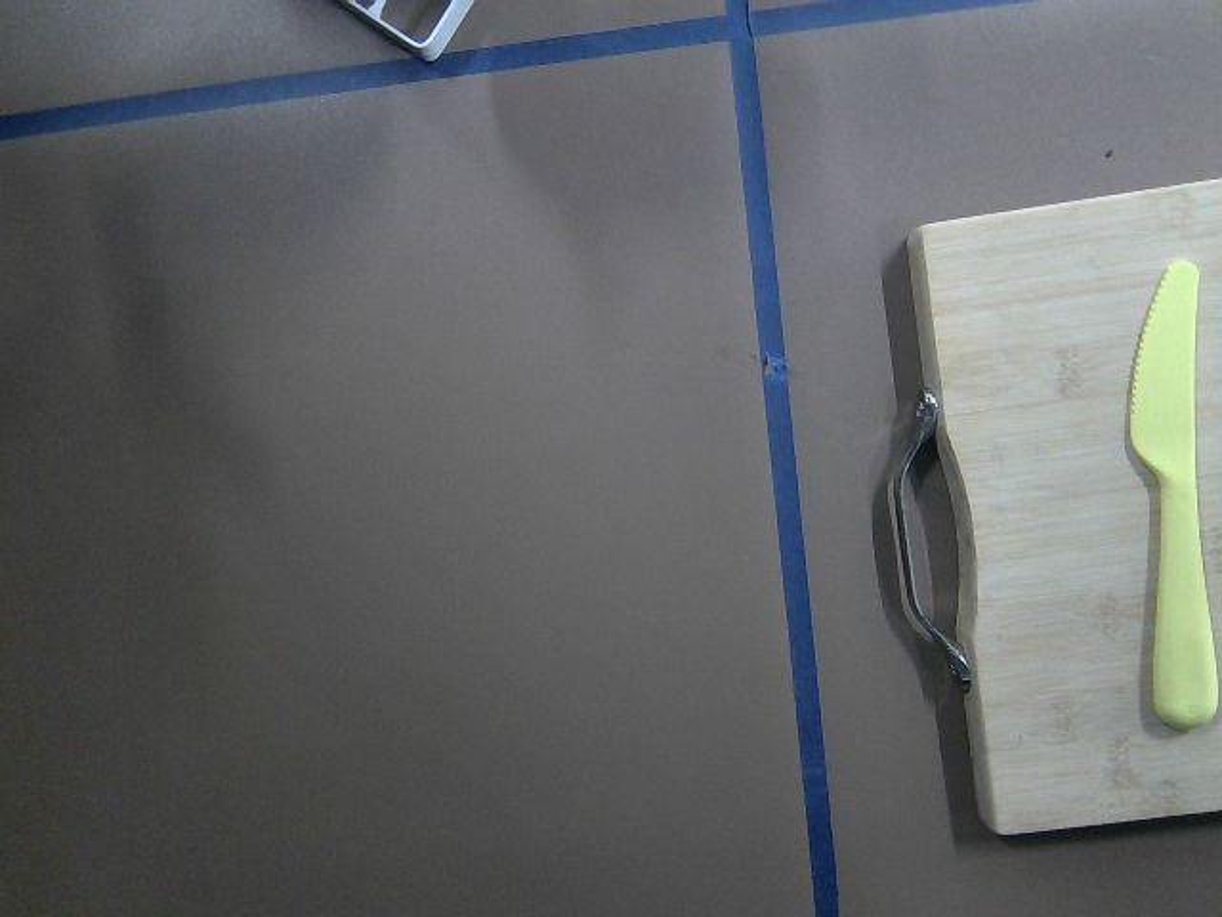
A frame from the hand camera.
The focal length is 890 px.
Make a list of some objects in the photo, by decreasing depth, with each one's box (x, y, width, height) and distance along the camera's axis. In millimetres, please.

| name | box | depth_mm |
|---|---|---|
| wooden cutting board | [909, 181, 313, 652] | 325 |
| yellow plastic knife | [1128, 260, 90, 470] | 322 |

